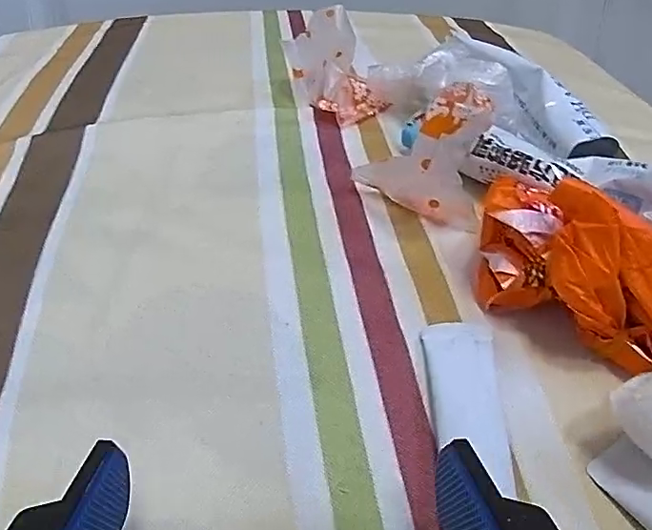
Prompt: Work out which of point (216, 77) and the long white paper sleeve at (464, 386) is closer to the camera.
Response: long white paper sleeve at (464, 386)

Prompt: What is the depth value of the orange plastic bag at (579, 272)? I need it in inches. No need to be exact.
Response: 6

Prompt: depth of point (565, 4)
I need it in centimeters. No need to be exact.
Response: 77

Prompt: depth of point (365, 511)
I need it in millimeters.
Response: 138

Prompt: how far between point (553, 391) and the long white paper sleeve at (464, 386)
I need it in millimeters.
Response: 31

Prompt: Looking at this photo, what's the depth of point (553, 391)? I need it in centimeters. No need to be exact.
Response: 17

